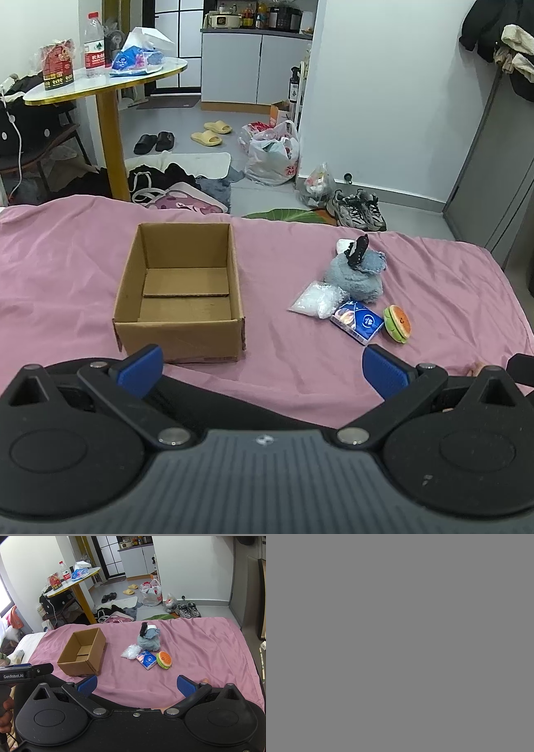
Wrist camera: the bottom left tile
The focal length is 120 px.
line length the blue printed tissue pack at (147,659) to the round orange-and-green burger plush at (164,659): 2.6 inches
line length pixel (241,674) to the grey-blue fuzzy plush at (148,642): 14.0 inches
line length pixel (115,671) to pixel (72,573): 33.6 inches
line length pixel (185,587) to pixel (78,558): 104.2 inches
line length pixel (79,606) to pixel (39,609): 24.0 inches
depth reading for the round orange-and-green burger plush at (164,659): 15.7 inches
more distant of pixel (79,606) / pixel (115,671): pixel (79,606)
